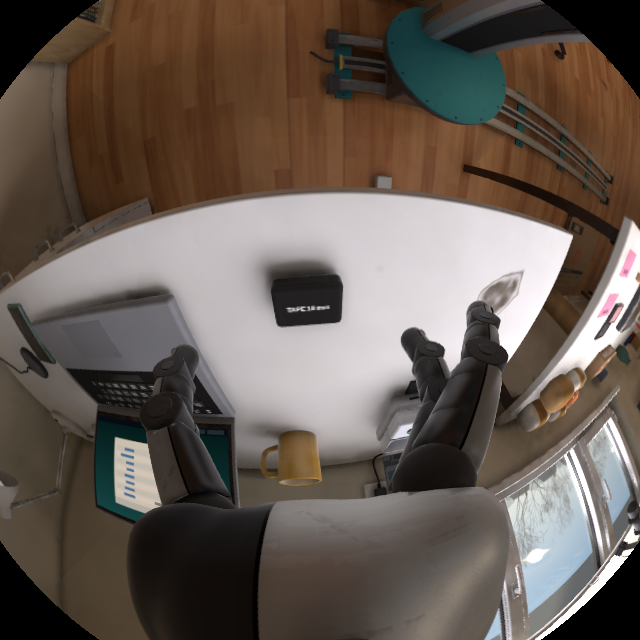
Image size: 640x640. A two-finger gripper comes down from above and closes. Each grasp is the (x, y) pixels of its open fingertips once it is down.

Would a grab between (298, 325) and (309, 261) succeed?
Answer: Yes

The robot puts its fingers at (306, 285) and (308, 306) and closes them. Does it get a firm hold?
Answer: No

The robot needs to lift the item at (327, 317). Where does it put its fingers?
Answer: [[301, 253], [312, 330]]

